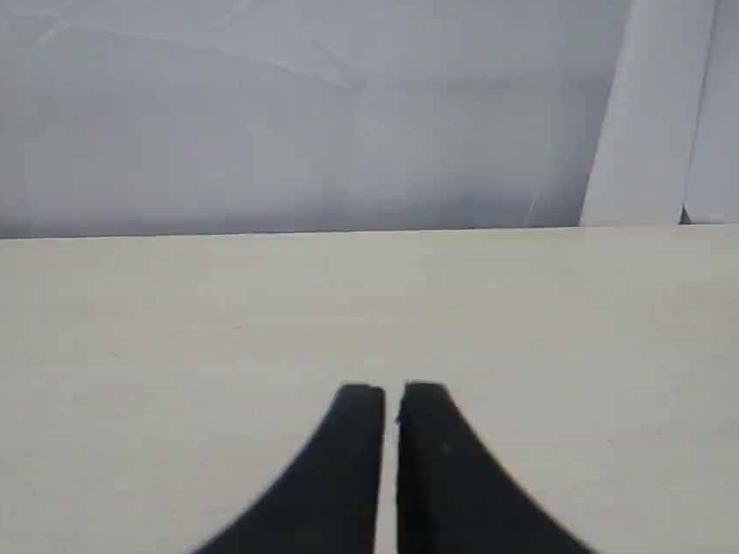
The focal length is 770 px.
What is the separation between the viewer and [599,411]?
484 millimetres

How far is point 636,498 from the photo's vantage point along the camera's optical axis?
0.41 meters

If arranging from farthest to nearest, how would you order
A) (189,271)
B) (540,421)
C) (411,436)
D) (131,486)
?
(189,271) → (540,421) → (131,486) → (411,436)

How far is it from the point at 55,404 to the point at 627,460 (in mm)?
340

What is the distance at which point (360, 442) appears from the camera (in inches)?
3.72

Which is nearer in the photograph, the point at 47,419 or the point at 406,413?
the point at 406,413

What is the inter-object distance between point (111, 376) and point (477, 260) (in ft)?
1.09

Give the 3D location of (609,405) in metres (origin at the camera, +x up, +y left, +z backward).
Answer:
(-0.081, -0.152, -0.490)

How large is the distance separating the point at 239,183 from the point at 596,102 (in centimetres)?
34.8

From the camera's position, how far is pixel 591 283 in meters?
0.65

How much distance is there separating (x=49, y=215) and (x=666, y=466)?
569mm

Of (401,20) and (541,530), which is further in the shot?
(401,20)

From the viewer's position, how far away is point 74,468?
0.42 meters

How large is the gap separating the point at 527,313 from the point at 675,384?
0.12 meters

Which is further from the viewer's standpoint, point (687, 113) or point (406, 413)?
point (687, 113)

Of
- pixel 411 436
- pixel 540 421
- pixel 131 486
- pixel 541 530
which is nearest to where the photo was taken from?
pixel 541 530

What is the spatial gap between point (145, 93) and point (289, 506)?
2.170 ft

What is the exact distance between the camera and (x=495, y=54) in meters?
0.71

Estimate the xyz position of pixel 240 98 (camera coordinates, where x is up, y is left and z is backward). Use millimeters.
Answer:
(161, 116, -698)

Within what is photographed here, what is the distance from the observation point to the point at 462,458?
9.1 centimetres

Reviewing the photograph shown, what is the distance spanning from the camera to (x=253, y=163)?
0.73m

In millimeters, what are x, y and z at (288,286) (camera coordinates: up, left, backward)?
(-7, 65, -630)

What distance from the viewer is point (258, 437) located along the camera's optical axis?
0.45 metres
